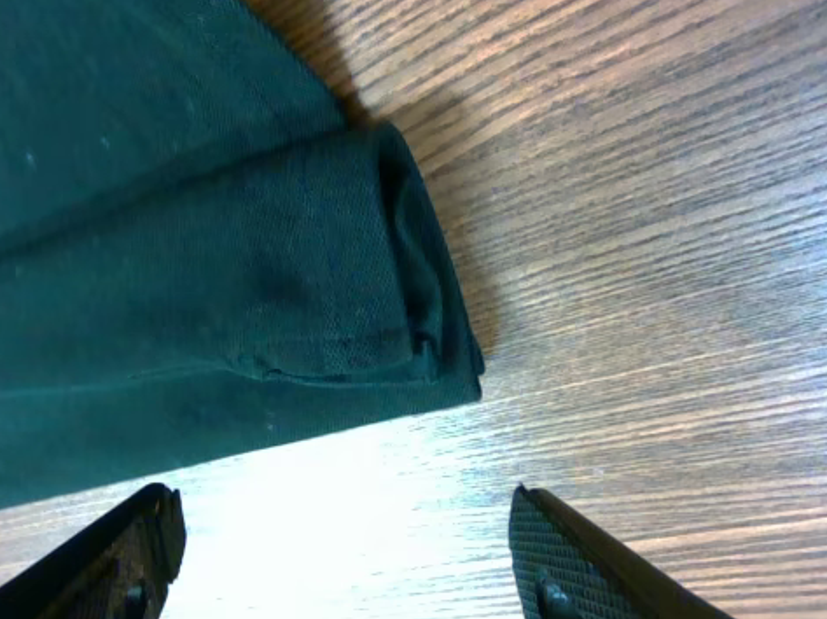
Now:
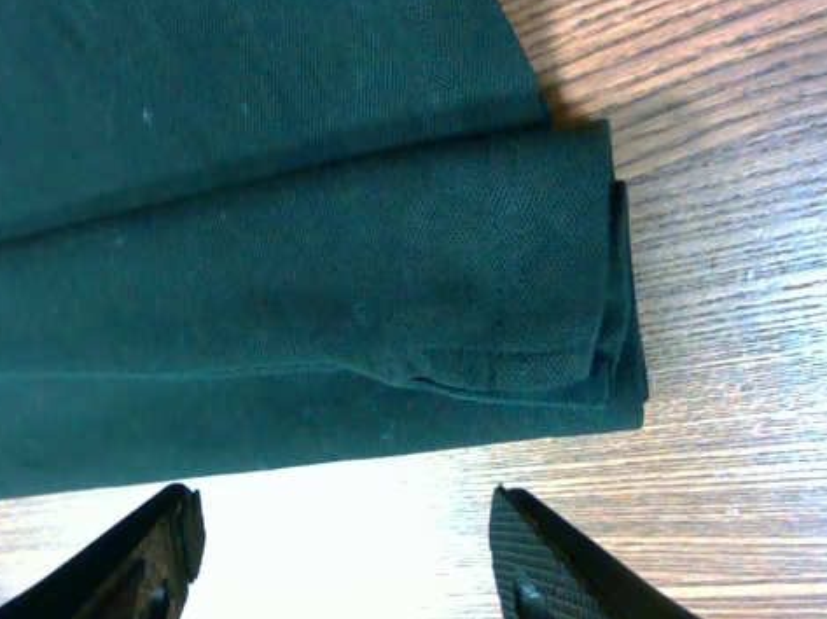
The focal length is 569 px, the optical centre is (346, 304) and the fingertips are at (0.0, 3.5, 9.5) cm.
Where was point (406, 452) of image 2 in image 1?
[291, 439]
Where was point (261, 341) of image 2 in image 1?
[142, 349]
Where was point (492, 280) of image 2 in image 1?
[309, 276]
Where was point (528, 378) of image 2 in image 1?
[353, 361]
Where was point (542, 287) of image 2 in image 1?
[347, 278]
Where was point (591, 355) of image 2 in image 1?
[409, 336]
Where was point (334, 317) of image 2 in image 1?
[193, 322]
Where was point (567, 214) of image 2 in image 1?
[350, 210]
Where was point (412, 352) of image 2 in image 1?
[260, 347]
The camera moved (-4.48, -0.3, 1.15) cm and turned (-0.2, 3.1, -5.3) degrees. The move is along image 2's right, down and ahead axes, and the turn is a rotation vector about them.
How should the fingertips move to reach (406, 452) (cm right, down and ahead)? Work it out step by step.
In image 1: (291, 439)
Lens distortion: small
With the camera's turn undone = (291, 439) rotated by (0.2, -3.1, 5.3) degrees = (248, 431)
Parallax in x = 248 - 406 = -158 px
Pixels from centre = 248 - 346 = -98 px
Depth = (focal length * move right - pixels from centre * move ahead) / parallax = (569 * (-4.48) - (-98) * 1.15) / (-158) = (-2549.12 - (-112.7)) / (-158) = -2436.42 / (-158) = 15.4 cm
Right of the camera = (x - centre x) * depth / focal length = (406 - 346) * 15.4 / 569 = 1.6 cm
Down from the camera = (y - centre y) * depth / focal length = (452 - 304) * 15.4 / 569 = 4.0 cm
From the fingertips = (right, down, depth) - fingertips = (1.6, 4.0, 15.4) - (0.0, 3.5, 9.5) = (1.6, 0.5, 5.9) cm
Between the fingers? no
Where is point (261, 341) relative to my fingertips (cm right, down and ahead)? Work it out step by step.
In image 1: (142, 349)
Lens distortion: small
With the camera's turn undone = (142, 349) rotated by (0.2, -3.1, 5.3) degrees = (103, 327)
Parallax in x = 103 - 261 = -158 px
Pixels from centre = 103 - 346 = -243 px
Depth = (focal length * move right - pixels from centre * move ahead) / parallax = (569 * (-4.48) - (-243) * 1.15) / (-158) = (-2549.12 - (-279.45)) / (-158) = -2269.67 / (-158) = 14.4 cm
Right of the camera = (x - centre x) * depth / focal length = (261 - 346) * 14.4 / 569 = -2.2 cm
Down from the camera = (y - centre y) * depth / focal length = (341 - 304) * 14.4 / 569 = 0.9 cm
From the fingertips = (right, down, depth) - fingertips = (-2.2, 0.9, 14.4) - (0.0, 3.5, 9.5) = (-2.2, -2.6, 4.9) cm
Between the fingers? no
